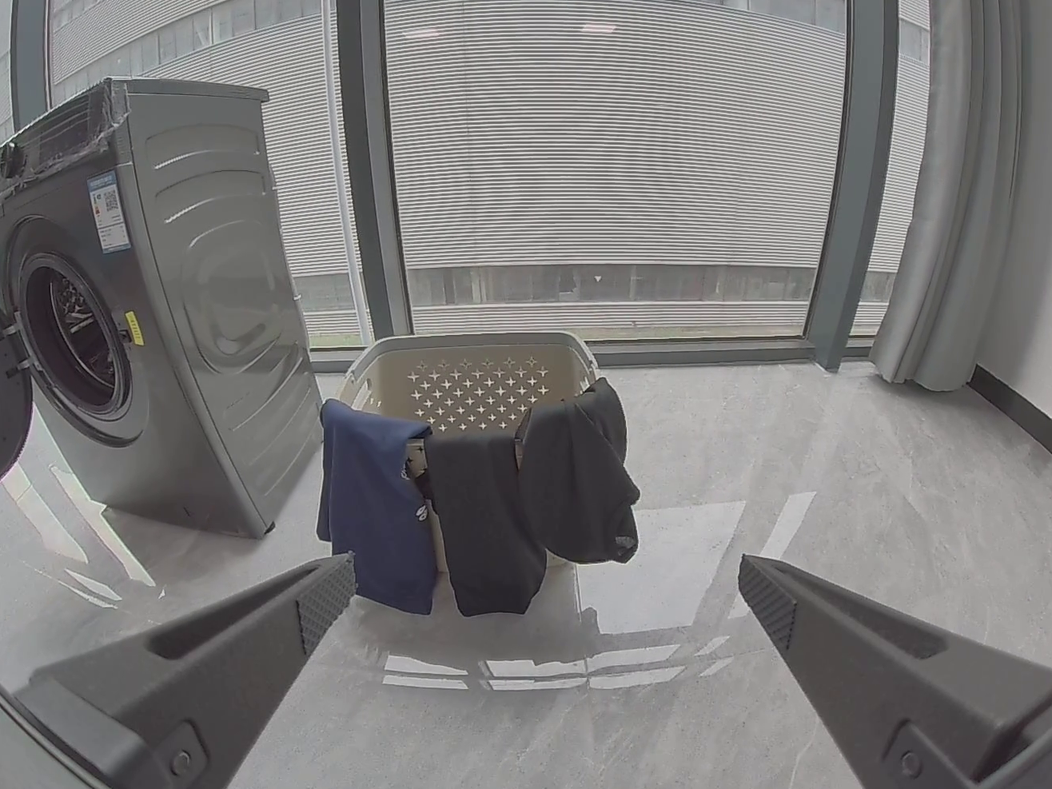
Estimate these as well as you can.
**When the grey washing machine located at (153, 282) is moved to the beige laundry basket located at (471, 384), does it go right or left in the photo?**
right

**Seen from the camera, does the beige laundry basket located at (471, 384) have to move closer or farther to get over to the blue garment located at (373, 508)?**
closer

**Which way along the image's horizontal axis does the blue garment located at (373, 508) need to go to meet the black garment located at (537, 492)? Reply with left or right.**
right

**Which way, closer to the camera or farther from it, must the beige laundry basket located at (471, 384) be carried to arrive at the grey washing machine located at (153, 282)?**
closer

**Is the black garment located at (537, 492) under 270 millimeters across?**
yes

